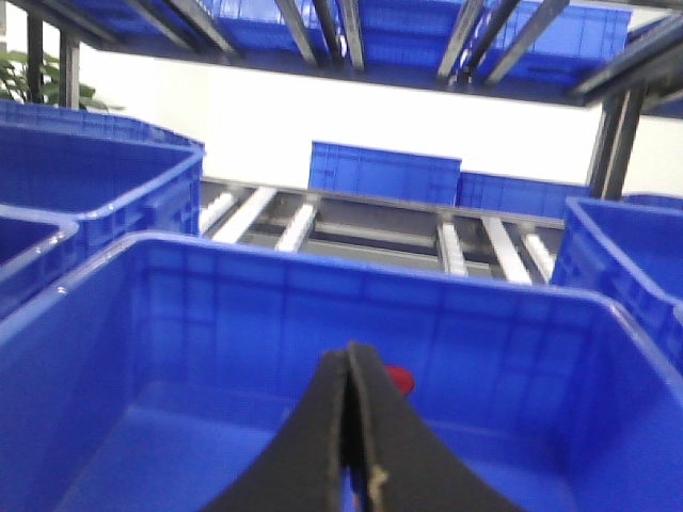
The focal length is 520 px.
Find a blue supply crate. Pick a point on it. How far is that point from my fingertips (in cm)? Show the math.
Where the fingertips would meet: at (351, 388), depth ≈ 11.7 cm
Blue supply crate: at (361, 171), depth ≈ 154.8 cm
Forward = object depth − fingertip depth = 154.8 − 11.7 = 143.1 cm
Right of the fingertips ≈ 6.5 cm
Down from the fingertips ≈ -24.6 cm
Straight-line distance = √(forward² + right² + down²) = √(143.1² + 6.5² + (-24.6)²) = 145.3 cm
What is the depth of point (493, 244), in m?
0.999
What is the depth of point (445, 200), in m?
1.572
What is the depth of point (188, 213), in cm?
74.7
